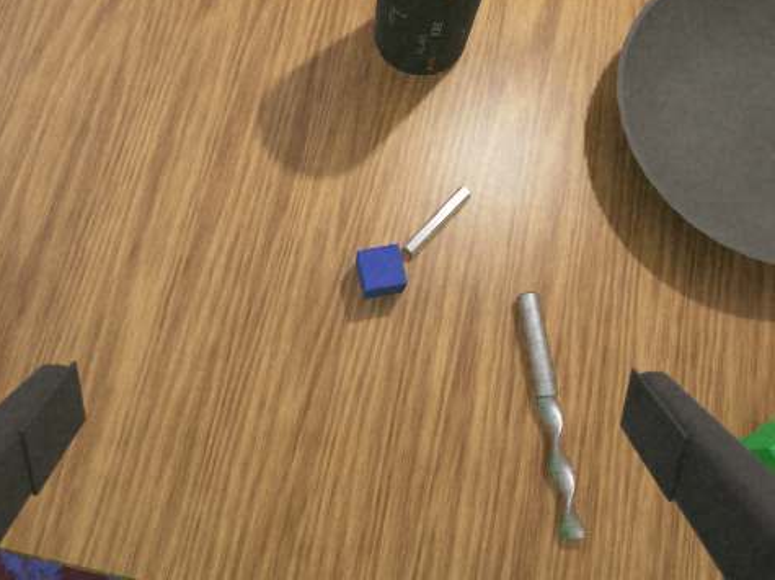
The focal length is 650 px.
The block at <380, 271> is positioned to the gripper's right.
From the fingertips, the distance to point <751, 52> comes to 367 millimetres.
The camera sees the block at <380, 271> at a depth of 314 millimetres.
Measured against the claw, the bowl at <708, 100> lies right.
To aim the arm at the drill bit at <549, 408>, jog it 95 millimetres to the right and 112 millimetres down.
